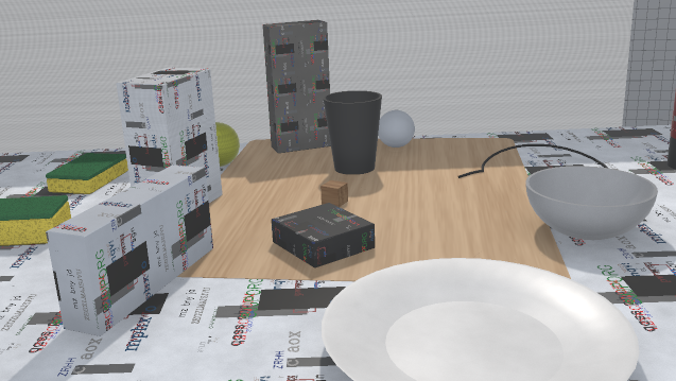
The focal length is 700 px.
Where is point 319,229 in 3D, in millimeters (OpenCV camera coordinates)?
(-18, 40, 712)

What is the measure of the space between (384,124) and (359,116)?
13.2 cm

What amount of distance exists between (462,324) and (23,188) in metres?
0.67

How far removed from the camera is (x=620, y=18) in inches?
50.98

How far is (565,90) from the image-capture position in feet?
4.39

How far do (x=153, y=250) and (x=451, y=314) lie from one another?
0.897ft

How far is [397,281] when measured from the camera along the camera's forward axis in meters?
0.63

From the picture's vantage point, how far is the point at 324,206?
2.539 feet

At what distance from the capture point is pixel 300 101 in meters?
1.06

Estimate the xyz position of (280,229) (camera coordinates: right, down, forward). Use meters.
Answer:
(-0.060, 0.041, 0.733)

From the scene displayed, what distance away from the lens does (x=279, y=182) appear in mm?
944

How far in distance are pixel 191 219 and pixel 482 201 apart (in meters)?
0.35

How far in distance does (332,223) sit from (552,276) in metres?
0.22

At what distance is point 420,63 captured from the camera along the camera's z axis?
1316 millimetres

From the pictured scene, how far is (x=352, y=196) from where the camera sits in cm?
87.9

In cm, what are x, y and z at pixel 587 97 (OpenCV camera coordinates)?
(47.1, -17.7, 134.3)

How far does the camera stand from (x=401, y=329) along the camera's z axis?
22.58 inches
